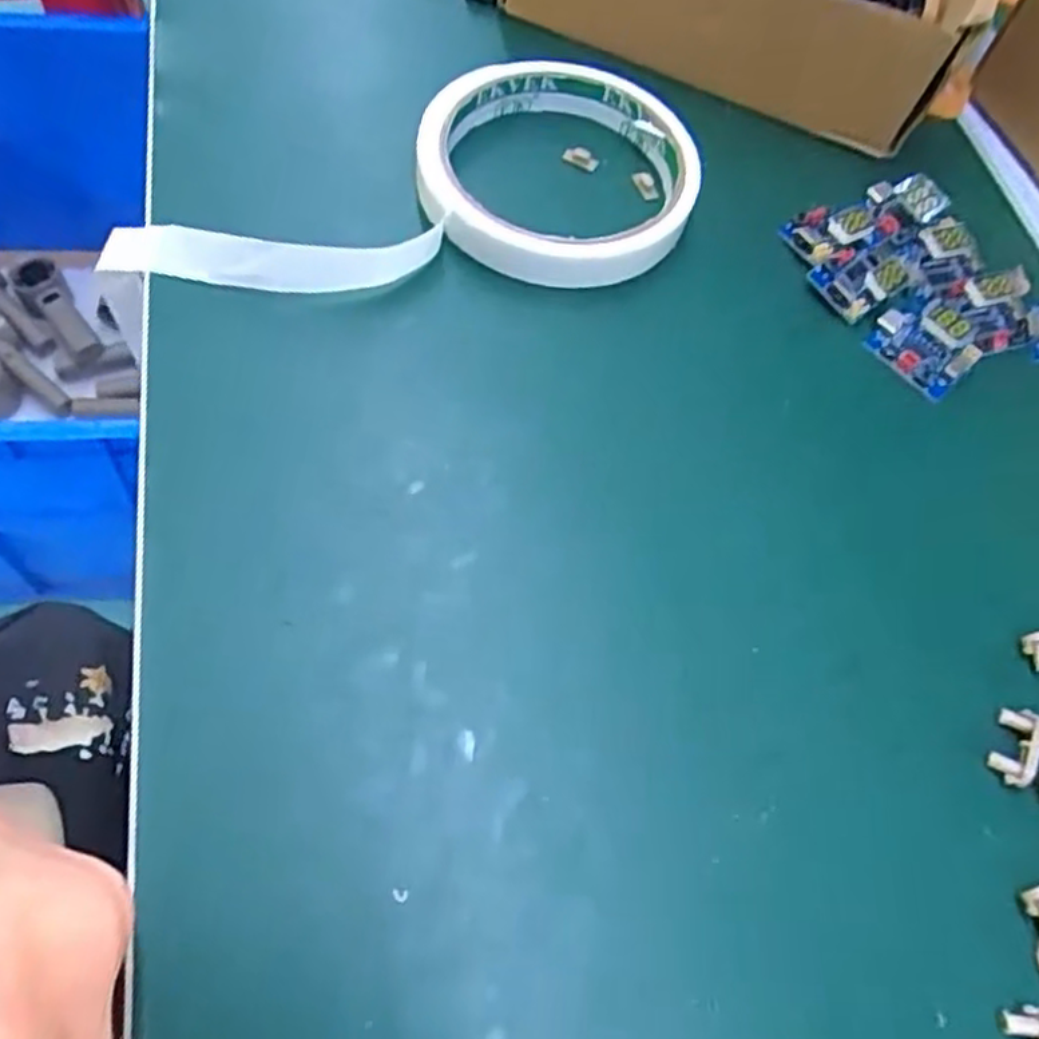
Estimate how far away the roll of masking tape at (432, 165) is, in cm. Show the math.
Edge pixels: (112, 230), (691, 215)
Physical span ≈ 18.8 cm
Span in the image = √((691 − 112)² + (230 − 215)²) = 579 px
Focal length ≈ 900 px
Distance from the camera = focal length × physical span / span in the image = 900 × 18.8 / 579 = 29.2 cm
